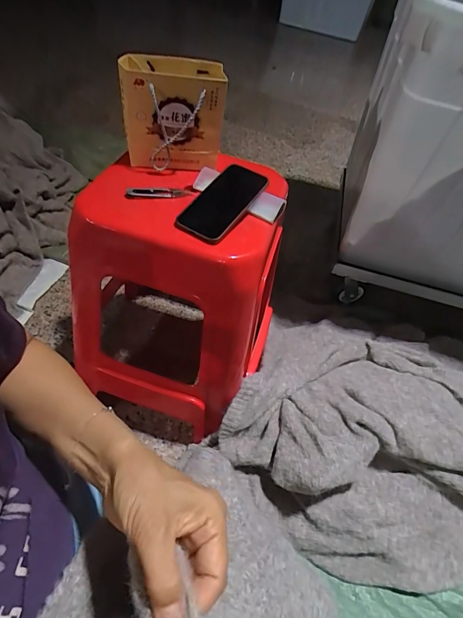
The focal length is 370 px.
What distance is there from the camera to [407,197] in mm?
858

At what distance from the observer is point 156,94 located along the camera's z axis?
1.737ft

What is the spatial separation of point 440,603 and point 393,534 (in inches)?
6.52

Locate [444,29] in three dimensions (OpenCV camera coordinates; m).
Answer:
(0.302, -0.396, 0.529)

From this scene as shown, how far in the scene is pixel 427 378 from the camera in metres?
0.839

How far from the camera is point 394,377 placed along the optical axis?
82.9 cm

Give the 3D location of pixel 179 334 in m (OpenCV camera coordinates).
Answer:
(-0.143, 0.070, 1.010)

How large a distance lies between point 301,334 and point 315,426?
0.312 metres

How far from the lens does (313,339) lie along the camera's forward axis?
919 mm

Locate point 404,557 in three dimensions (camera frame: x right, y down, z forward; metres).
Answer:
(0.314, 0.452, 0.682)

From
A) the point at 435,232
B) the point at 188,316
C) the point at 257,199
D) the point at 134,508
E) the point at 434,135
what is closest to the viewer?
the point at 134,508

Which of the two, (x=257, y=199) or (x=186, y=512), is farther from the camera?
(x=257, y=199)

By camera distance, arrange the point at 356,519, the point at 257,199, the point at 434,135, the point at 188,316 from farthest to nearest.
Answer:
the point at 188,316, the point at 434,135, the point at 356,519, the point at 257,199

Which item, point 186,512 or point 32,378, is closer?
point 186,512

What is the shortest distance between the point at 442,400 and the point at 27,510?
0.794 metres

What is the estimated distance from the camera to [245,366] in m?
0.751

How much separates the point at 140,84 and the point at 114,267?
10.44 inches

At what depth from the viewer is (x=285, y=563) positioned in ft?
1.251

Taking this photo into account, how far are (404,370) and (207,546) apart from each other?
2.420 ft

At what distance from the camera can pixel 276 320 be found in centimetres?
105.9

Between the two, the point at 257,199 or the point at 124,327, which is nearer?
the point at 257,199

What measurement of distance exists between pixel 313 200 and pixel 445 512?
99.3 centimetres

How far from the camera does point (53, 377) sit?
34.8cm
